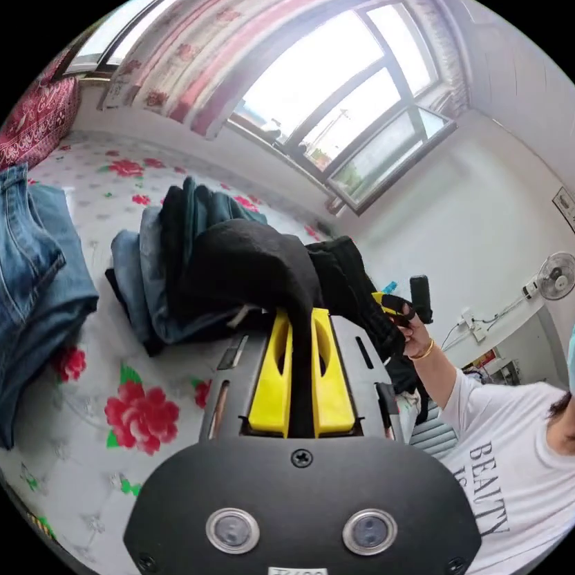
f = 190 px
Range to the point at 163,222 in mm? No need to be exact.
Answer: 299 millimeters
how far away is the point at 191,223 from the camera in this shot
Measure in mm. No need to be exact.
Answer: 286 millimeters
Range to the point at 198,224 in mm? No need to be exact.
Answer: 293 millimeters
How far is the point at 193,319 from where the picture was taken in mm? No need to be exact.
Answer: 326 millimeters
Please determine how far apart the point at 198,224 and the point at 171,227 are. Measure in mm. No need to be exact.
Answer: 48 millimeters
How far is the point at 171,227 from where the picture was taken in mm? No need to be exact.
Answer: 287 millimeters
Could you work out the distance between the point at 163,222 and the point at 193,319 in mm? No need to be exact.
Answer: 181 millimeters
